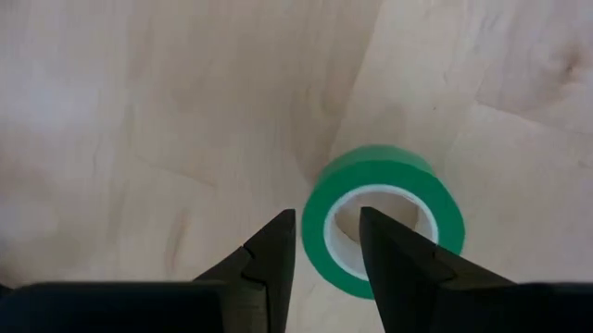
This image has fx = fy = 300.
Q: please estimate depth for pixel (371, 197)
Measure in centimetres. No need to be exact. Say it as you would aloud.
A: fourteen centimetres
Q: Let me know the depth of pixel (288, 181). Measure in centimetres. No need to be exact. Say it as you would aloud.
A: fourteen centimetres
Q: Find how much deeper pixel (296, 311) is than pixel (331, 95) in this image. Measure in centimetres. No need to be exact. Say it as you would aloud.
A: three centimetres
